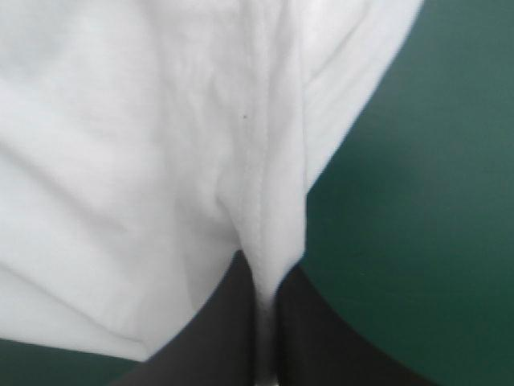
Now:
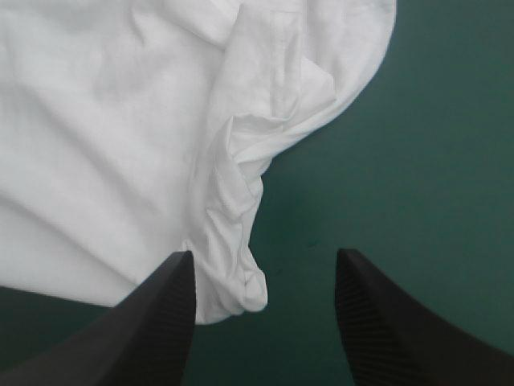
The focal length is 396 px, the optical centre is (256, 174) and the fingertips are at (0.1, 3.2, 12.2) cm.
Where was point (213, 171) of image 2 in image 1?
[194, 161]
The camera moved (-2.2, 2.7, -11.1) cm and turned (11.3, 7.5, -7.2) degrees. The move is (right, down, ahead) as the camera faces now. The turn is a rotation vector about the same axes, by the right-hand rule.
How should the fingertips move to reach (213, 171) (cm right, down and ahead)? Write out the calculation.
Match in image 1: (194, 161)
Lens distortion: small
With the camera's turn undone = (194, 161) rotated by (-11.3, -7.5, 7.2) degrees = (136, 229)
Shift in x = 136 - 213 = -77 px
Pixels from centre = 136 - 256 = -120 px
Depth = (focal length · move right - pixels from centre · move ahead) / shift = (396 · (-2.2) - (-120) · (-11.1)) / (-77) = (-871.2 - 1332) / (-77) = -2203.2 / (-77) = 28.6 cm
Right of the camera = (x - centre x) · depth / focal length = (213 - 256) · 28.6 / 396 = -3.1 cm
Down from the camera = (y - centre y) · depth / focal length = (171 - 174) · 28.6 / 396 = -0.2 cm
From the fingertips = (right, down, depth) - fingertips = (-3.1, -0.2, 28.6) - (0.1, 3.2, 12.2) = (-3.2, -3.4, 16.4) cm
Between the fingers? no
